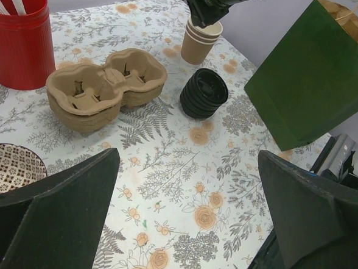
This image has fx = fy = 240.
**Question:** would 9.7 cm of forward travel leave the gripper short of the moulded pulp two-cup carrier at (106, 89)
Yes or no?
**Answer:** yes

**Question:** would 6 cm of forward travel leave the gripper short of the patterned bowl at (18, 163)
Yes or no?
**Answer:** yes

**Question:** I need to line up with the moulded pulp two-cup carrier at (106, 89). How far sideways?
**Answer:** For the moulded pulp two-cup carrier at (106, 89): 14.7 cm left.

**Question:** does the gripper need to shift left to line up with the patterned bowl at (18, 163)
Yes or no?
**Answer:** yes

